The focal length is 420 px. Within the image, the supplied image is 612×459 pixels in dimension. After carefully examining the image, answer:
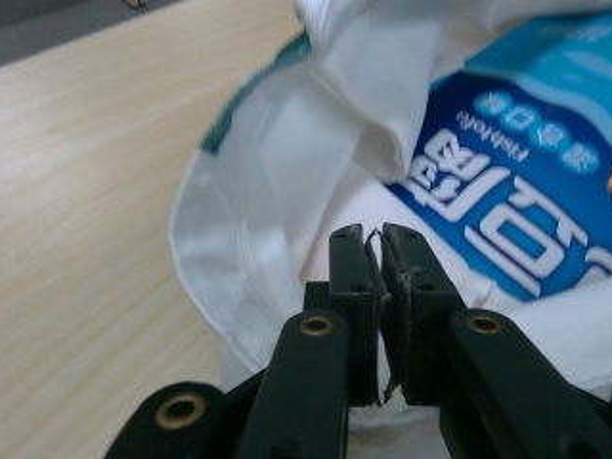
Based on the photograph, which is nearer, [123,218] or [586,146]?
[586,146]

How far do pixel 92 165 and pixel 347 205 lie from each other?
0.195 m

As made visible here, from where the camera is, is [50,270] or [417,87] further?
[50,270]

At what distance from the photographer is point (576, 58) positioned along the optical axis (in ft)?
0.623

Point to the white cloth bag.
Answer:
[249, 249]

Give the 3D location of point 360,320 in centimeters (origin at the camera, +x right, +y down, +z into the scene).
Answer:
(1.0, 1.7, 7.7)

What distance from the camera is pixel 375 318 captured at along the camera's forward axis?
0.078 metres

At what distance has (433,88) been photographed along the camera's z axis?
202mm

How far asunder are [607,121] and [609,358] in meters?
0.132

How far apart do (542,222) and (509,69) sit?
8.5 cm

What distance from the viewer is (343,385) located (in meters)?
0.056

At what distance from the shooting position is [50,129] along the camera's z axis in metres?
0.295

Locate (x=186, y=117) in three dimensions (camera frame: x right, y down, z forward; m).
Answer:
(-0.085, -0.080, 0.306)

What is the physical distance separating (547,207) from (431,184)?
0.159ft

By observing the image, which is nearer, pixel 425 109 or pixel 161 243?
pixel 425 109

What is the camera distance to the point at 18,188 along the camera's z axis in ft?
0.873

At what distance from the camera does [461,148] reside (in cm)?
18.0

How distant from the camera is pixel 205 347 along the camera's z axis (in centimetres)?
21.3
